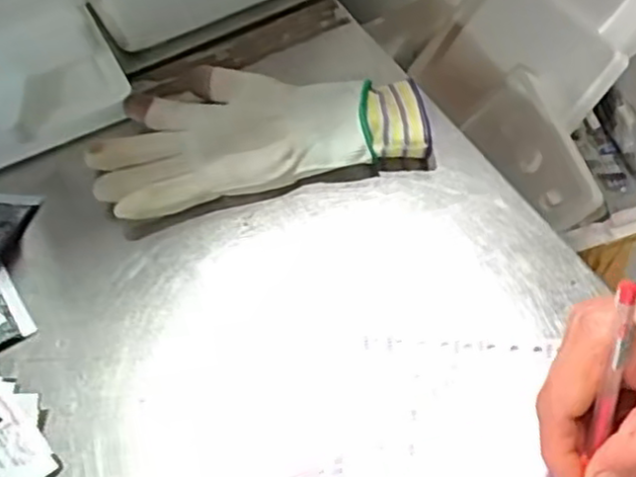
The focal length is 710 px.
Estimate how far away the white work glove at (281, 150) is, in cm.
47.1
